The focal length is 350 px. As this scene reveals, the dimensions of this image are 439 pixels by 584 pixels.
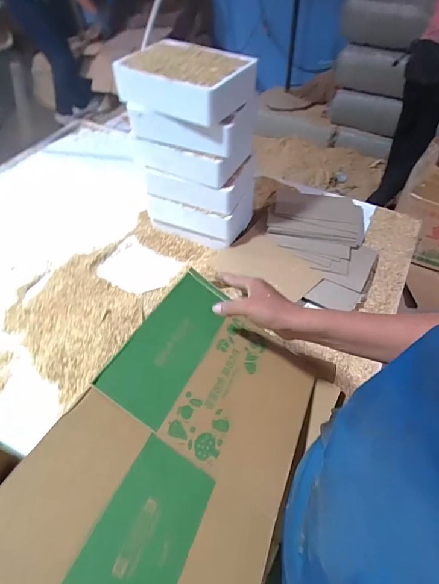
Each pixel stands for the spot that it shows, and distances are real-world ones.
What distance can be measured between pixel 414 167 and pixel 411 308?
0.655 m

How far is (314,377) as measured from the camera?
1.892 ft

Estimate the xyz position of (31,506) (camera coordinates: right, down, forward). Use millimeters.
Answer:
(-171, 195, 314)

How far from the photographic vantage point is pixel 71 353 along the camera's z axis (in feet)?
2.370

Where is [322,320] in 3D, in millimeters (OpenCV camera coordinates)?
(134, 37, 448)

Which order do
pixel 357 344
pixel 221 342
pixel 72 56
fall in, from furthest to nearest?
pixel 72 56, pixel 221 342, pixel 357 344

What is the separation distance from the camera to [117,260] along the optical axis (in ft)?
3.137

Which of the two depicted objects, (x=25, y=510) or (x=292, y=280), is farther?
(x=292, y=280)

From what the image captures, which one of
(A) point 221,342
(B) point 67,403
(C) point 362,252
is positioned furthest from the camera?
(C) point 362,252

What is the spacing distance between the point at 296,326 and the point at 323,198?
29.90 inches

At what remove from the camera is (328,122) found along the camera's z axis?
244.8 centimetres

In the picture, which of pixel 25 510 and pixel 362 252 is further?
pixel 362 252

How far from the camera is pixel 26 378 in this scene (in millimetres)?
731

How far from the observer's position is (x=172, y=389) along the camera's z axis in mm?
769

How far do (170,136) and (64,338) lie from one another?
484 millimetres

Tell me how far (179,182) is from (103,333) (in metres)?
0.383

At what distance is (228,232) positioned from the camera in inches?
34.16

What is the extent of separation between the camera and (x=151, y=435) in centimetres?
39.5

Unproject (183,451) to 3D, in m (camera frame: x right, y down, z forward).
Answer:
(-0.042, 0.188, 0.408)

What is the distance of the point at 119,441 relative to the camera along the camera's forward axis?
0.376 m

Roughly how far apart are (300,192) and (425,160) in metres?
0.793

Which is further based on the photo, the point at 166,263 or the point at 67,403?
the point at 166,263

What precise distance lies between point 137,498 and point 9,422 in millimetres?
464
